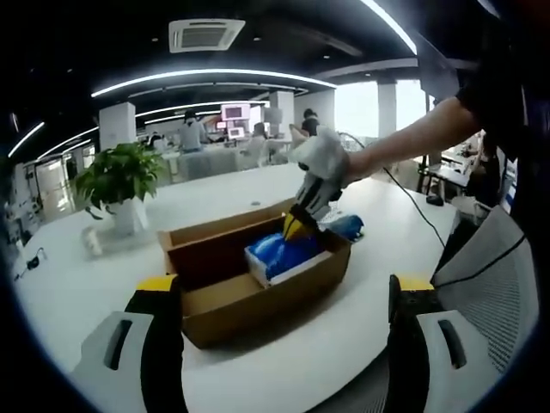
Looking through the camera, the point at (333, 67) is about 403 cm away.
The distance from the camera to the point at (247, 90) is 587 cm.
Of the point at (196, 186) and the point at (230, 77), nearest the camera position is the point at (196, 186).
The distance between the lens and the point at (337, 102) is 539 cm.
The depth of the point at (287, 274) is 26 cm.
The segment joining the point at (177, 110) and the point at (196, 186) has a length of 630 cm.
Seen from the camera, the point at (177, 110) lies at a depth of 524 cm.
